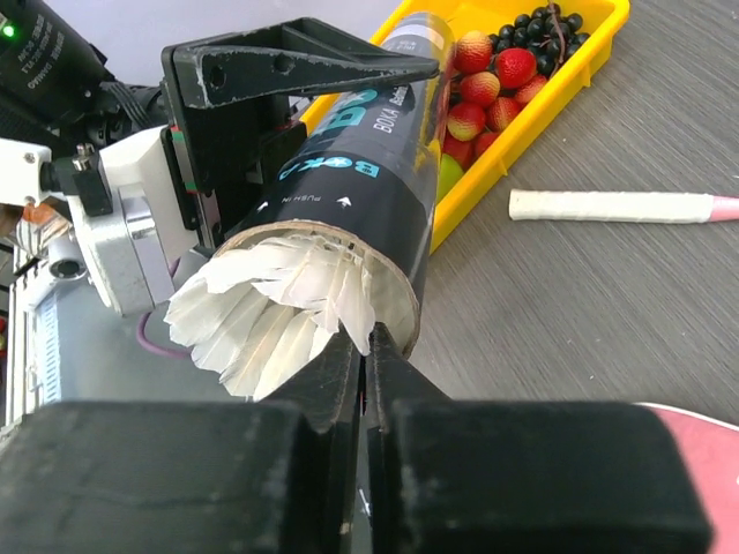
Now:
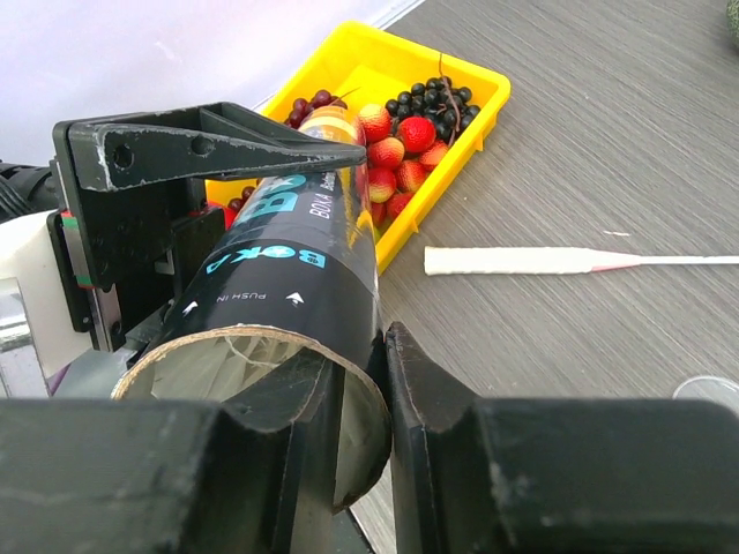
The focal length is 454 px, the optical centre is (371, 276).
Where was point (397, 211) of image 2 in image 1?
[484, 150]
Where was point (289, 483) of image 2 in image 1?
on the gripper
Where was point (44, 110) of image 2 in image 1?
hidden
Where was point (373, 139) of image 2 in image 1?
[467, 71]
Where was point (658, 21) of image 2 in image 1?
out of view
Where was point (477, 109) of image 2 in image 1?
[586, 36]
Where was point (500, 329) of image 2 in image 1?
[588, 281]
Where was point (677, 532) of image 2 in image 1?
on the gripper
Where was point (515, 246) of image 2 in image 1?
[617, 192]
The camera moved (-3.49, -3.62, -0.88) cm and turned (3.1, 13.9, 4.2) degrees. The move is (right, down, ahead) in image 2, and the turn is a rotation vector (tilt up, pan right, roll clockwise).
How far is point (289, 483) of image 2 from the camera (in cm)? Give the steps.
In image 1: it moves with the camera, so can't triangulate
Depth ~ 5.8 cm
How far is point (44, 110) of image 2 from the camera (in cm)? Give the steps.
In image 1: hidden, so can't triangulate
Depth ~ 54.6 cm
